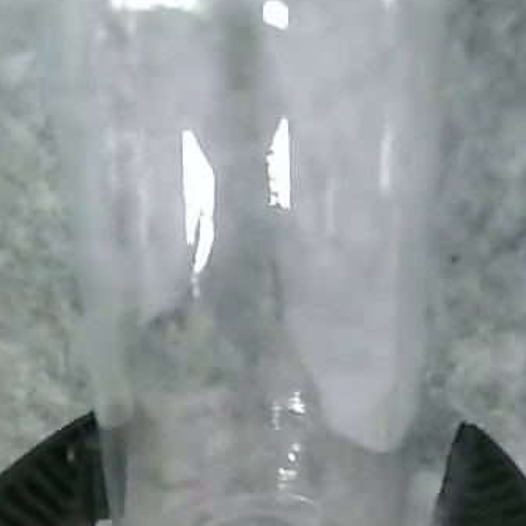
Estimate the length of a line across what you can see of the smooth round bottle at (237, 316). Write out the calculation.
Actual size ≈ 5.6 cm
Opposite edges: (85, 316), (429, 316)
Size in pixels = 429 - 85 = 344 px
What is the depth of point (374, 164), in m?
0.101
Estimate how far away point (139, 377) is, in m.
0.115
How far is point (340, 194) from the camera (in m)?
0.102
